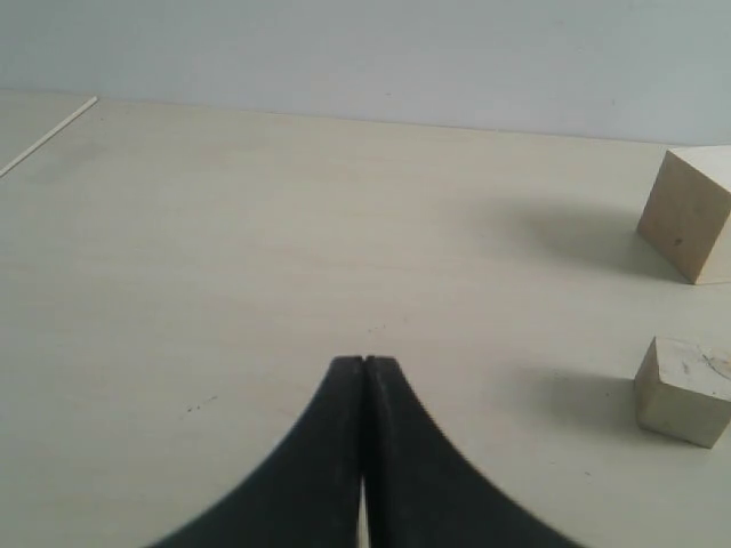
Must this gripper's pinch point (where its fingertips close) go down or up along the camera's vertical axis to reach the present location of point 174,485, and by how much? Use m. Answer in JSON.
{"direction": "down", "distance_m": 0.088}

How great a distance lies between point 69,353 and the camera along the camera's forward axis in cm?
35.4

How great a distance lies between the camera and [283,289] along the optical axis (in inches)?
16.21

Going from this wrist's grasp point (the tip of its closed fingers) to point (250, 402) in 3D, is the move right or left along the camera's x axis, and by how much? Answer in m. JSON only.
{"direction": "left", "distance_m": 0.067}

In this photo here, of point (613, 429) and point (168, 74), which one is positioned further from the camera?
point (168, 74)

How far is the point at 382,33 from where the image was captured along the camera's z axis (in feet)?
2.014

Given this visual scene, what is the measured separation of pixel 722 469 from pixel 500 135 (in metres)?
0.430

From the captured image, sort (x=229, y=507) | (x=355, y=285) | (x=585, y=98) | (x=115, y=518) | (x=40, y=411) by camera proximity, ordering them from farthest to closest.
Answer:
(x=585, y=98) → (x=355, y=285) → (x=40, y=411) → (x=115, y=518) → (x=229, y=507)

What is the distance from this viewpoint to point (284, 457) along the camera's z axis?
7.8 centimetres

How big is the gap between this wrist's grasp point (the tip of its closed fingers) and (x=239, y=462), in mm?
206

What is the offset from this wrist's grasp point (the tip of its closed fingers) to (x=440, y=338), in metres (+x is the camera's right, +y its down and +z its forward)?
(0.050, 0.029, 0.257)

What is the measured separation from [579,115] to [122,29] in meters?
0.527

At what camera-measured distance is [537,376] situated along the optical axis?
0.354 metres

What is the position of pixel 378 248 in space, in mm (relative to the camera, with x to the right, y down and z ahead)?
(13, 0, 460)

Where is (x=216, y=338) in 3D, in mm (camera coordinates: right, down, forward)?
(-96, 59, 369)

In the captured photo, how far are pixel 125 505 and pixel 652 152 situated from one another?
609mm

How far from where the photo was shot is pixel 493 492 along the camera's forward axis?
7.1 centimetres

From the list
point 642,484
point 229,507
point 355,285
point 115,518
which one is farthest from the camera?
point 355,285

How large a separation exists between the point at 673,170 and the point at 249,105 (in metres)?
0.461

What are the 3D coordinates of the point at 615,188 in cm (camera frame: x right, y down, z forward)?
(24.8, -5.9, 55.8)

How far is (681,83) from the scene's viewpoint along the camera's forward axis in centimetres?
61.4

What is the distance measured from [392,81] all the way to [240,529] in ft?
2.053

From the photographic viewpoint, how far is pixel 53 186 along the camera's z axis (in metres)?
0.517

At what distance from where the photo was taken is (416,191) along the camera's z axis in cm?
53.9

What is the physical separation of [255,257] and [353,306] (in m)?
0.095

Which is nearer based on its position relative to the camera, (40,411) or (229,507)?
(229,507)

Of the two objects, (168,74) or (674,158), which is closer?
(674,158)
